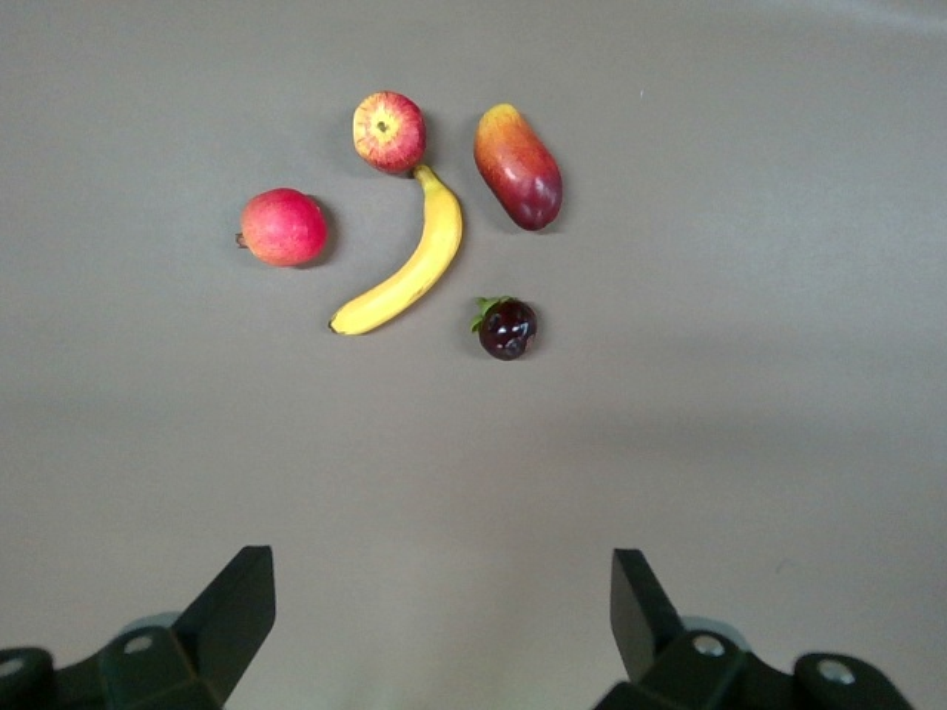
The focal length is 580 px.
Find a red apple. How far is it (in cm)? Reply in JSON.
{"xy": [389, 132], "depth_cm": 52.2}
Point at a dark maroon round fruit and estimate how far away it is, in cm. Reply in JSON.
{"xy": [505, 329], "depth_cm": 55.6}
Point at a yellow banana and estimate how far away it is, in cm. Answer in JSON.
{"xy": [382, 302], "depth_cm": 57.2}
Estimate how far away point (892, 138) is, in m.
0.559
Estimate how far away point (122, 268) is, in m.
0.615
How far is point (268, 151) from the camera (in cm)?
59.0
